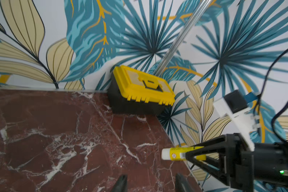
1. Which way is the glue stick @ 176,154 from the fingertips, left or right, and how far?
right: 56mm
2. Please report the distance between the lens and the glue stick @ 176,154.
265mm
